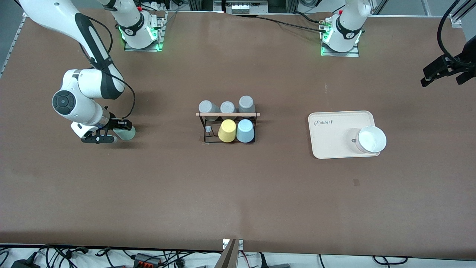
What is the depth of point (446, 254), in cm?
95.8
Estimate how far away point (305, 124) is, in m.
1.13
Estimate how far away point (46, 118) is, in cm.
114.6
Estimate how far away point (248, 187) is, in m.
1.04
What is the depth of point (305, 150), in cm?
109.5
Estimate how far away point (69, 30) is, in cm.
66.3
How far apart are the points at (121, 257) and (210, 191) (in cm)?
42.9
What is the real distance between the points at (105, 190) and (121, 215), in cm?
13.4
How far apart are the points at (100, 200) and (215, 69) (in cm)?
79.0
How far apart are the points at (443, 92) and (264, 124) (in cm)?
90.1
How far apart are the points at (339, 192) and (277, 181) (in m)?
0.26
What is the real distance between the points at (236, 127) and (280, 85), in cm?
39.0
